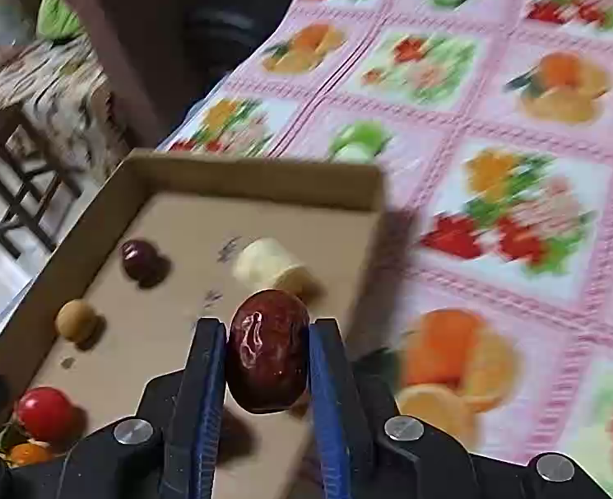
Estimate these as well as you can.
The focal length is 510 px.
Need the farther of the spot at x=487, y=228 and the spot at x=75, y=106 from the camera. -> the spot at x=75, y=106
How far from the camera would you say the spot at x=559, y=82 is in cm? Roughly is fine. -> approximately 33 cm
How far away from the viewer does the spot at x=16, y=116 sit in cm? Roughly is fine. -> approximately 160 cm
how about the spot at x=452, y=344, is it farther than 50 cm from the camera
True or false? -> false
